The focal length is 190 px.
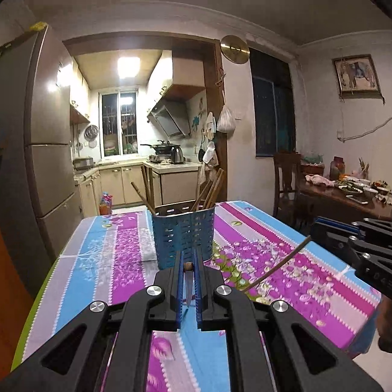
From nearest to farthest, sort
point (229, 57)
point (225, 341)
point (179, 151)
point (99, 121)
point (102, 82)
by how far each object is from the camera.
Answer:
1. point (225, 341)
2. point (229, 57)
3. point (179, 151)
4. point (102, 82)
5. point (99, 121)

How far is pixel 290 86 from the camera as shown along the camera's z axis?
200.4 cm

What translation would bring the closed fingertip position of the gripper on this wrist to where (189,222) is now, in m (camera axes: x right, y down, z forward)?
(-0.007, 0.016, 0.271)

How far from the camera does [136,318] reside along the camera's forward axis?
59 millimetres

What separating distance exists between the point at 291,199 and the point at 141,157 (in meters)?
2.705

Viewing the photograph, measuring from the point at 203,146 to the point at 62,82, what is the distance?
1.587m

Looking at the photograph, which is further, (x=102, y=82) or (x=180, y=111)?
(x=102, y=82)

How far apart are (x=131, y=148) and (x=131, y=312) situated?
3.818 metres

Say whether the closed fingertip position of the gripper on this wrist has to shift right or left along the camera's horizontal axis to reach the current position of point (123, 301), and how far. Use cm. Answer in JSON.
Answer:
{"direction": "left", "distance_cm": 13.8}

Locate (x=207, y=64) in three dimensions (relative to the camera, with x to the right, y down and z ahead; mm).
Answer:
(142, -1389, 1607)

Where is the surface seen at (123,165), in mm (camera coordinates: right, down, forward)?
(-1239, -541, 3024)

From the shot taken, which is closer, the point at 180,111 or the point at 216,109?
the point at 216,109

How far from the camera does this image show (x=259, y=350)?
4.2cm

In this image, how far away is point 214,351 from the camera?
0.208m

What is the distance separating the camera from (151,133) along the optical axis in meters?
3.499

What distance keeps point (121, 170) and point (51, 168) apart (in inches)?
90.99

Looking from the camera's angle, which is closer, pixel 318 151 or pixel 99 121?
pixel 318 151

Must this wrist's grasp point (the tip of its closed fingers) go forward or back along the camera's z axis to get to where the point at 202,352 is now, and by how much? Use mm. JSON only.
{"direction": "forward", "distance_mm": 81}

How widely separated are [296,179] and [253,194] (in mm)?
651

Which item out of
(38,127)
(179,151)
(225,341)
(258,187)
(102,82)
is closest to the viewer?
(225,341)

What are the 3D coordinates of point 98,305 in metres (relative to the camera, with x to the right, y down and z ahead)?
(-0.042, 0.047, 0.062)

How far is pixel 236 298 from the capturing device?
0.071 meters

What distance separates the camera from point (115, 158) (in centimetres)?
334.3

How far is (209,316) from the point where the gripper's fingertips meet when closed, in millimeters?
64

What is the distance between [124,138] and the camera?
11.225ft

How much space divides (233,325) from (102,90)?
13.249ft

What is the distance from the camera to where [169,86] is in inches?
68.08
